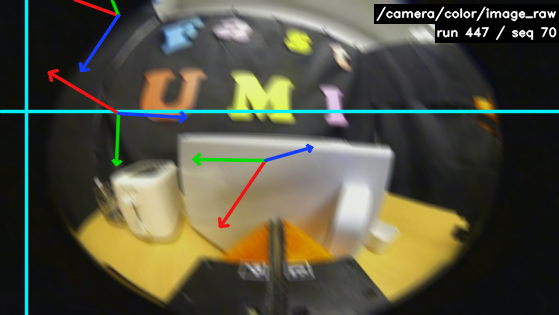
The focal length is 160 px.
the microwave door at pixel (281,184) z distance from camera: 14.6 centimeters
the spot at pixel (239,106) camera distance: 72.1 centimeters
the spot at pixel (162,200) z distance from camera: 23.8 centimeters
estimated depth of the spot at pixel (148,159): 52.1 centimeters
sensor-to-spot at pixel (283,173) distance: 14.4 centimeters
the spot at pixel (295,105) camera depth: 84.1 centimeters
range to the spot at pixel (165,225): 23.1 centimeters
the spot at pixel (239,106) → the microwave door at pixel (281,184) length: 69.2 centimeters
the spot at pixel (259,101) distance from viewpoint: 76.2 centimeters
